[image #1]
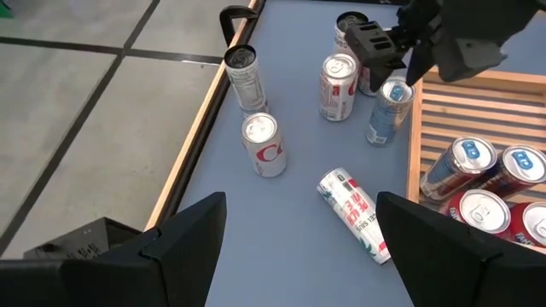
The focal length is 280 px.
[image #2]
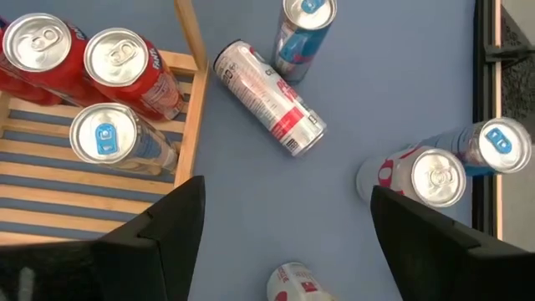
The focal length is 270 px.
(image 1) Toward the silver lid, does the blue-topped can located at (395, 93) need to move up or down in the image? down
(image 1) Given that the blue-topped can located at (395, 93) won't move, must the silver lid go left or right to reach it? left
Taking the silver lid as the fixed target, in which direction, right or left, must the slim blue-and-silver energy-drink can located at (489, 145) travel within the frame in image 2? left
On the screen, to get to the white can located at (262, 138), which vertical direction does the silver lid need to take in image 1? up
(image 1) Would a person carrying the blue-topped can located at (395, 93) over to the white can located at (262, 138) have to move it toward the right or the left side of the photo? left
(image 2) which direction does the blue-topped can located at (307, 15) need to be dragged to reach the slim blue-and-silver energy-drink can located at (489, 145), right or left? right
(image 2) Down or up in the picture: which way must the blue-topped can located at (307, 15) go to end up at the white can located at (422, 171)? down
